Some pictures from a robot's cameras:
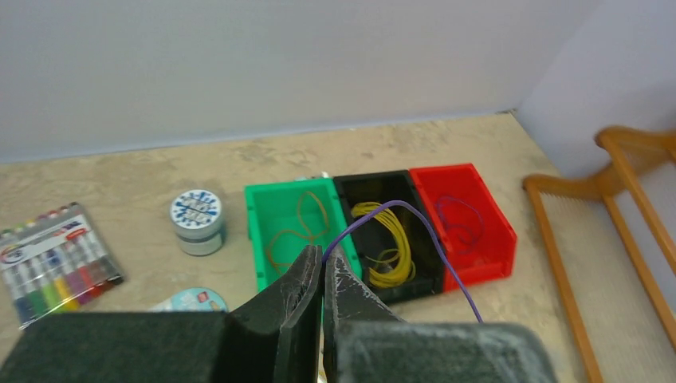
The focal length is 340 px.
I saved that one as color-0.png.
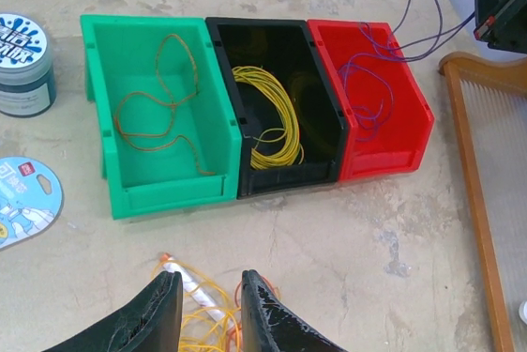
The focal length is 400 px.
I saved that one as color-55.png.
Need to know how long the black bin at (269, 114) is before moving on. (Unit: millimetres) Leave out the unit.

181

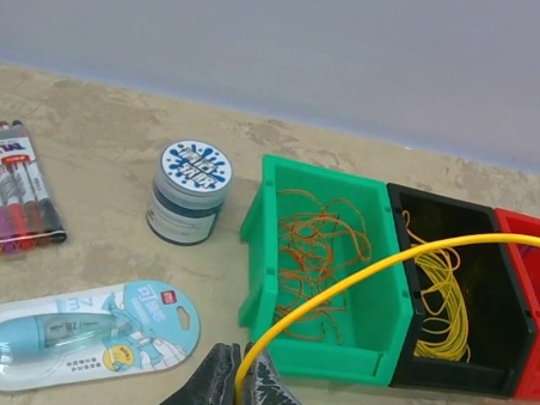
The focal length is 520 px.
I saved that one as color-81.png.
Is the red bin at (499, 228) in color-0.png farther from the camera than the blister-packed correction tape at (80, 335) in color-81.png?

yep

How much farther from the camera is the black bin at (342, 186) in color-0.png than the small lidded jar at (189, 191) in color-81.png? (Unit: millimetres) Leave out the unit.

76

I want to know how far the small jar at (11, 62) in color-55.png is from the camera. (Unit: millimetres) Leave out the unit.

335

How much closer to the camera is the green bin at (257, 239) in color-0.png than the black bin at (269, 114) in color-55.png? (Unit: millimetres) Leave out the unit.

77

